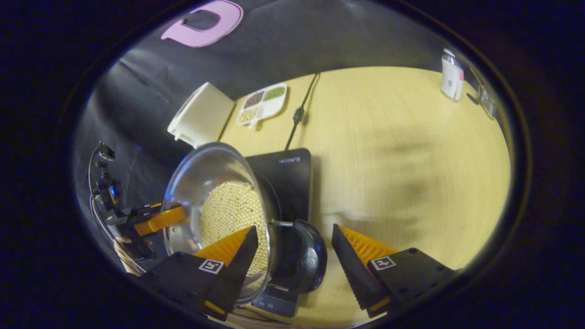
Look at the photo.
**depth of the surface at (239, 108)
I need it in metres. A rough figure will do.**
roughly 0.47 m

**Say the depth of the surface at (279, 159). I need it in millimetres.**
roughly 236 mm

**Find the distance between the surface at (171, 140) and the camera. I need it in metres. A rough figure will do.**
roughly 0.67 m

